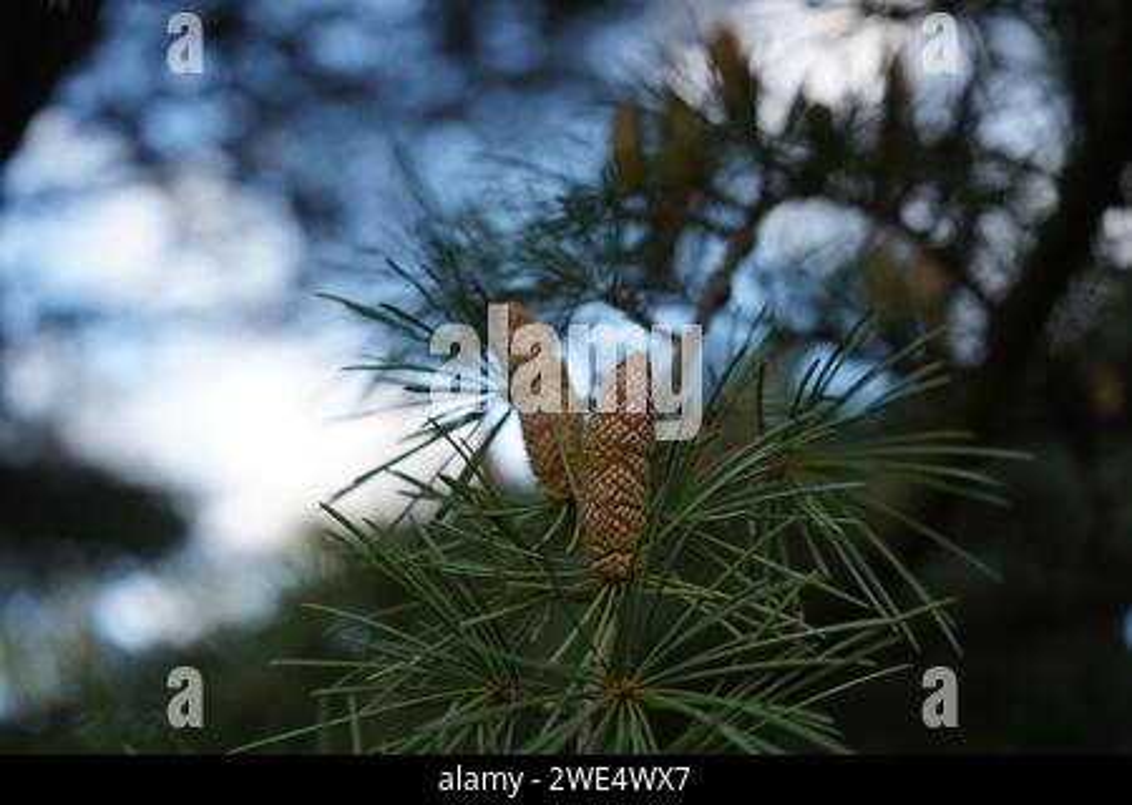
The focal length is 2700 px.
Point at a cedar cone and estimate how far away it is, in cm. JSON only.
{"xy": [617, 469], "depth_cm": 56.8}
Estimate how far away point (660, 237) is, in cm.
77.1
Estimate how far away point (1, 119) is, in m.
0.73
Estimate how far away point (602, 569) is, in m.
0.58
